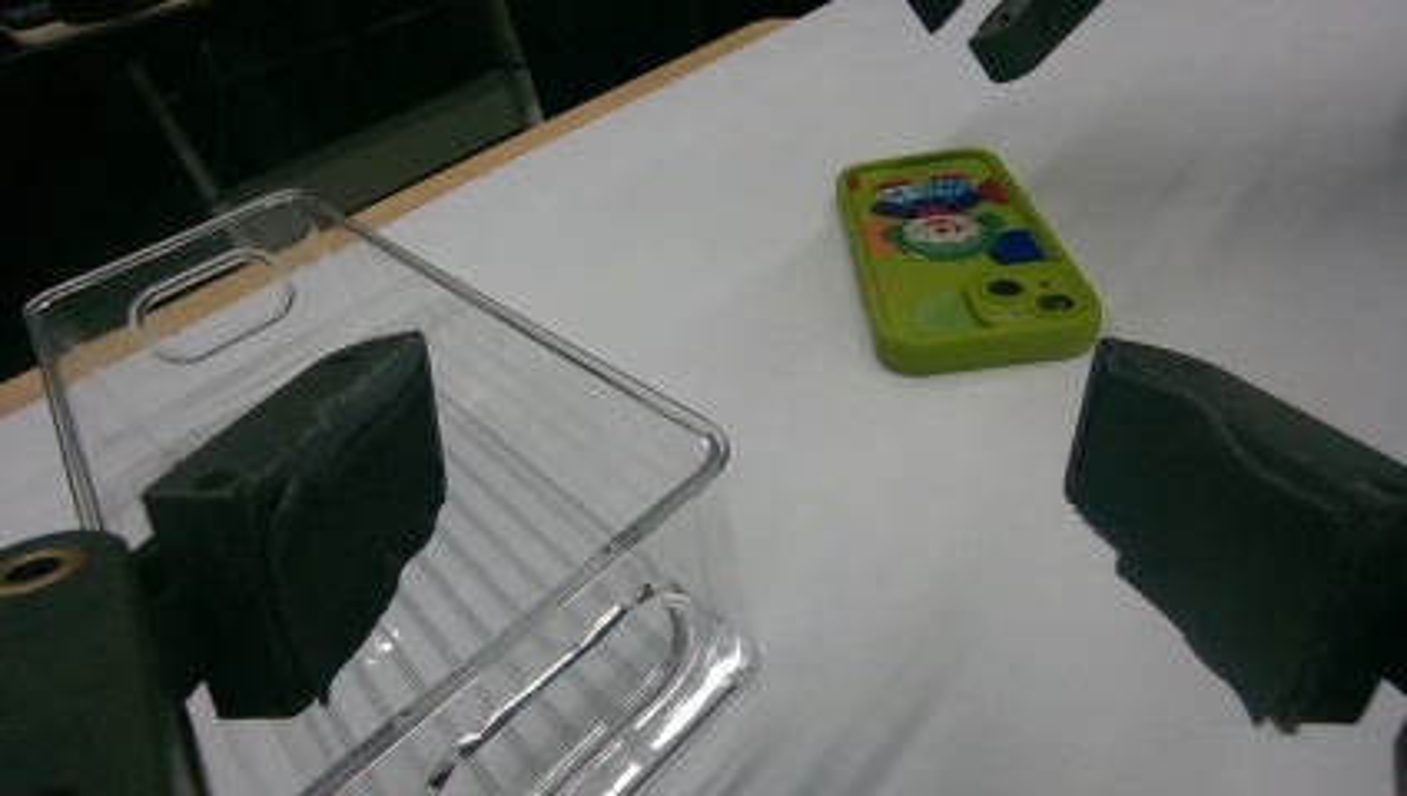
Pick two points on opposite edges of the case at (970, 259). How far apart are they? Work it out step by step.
Actual span ≈ 7.8 cm
Endpoints: (858, 278), (1061, 245)
Span in pixels = sqrt((1061 - 858)^2 + (278 - 245)^2) = 206 px
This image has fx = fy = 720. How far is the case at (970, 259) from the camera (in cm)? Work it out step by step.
Depth = focal length * actual span / span in pixels = 720 * 7.8 / 206 = 27.3 cm
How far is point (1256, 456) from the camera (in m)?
0.068
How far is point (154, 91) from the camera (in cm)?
130.0
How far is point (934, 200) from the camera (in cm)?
31.7
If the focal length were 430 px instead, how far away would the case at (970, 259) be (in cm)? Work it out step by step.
Depth = focal length * actual span / span in pixels = 430 * 7.8 / 206 = 16.3 cm
